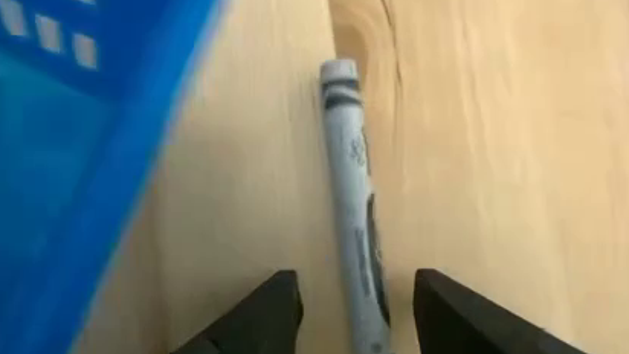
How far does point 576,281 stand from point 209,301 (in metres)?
0.077

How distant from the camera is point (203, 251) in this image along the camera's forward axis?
0.317ft

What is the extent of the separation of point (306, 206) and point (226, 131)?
22 millimetres

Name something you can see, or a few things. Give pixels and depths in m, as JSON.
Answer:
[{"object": "single grey crayon", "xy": [358, 254], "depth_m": 0.099}]

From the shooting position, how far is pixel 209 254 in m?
0.097

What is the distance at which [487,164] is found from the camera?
0.349 ft

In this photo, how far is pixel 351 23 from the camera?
108mm

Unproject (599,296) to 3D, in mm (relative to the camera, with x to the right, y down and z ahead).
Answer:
(61, 26, 104)

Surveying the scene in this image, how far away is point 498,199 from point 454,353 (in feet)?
0.125

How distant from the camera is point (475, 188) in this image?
4.14 inches

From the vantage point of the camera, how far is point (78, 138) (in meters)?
0.098

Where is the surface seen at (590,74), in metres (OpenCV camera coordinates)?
(0.063, -0.023, 0.113)

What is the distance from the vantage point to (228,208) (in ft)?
0.324

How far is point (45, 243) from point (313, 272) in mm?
52

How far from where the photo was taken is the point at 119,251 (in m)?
0.095
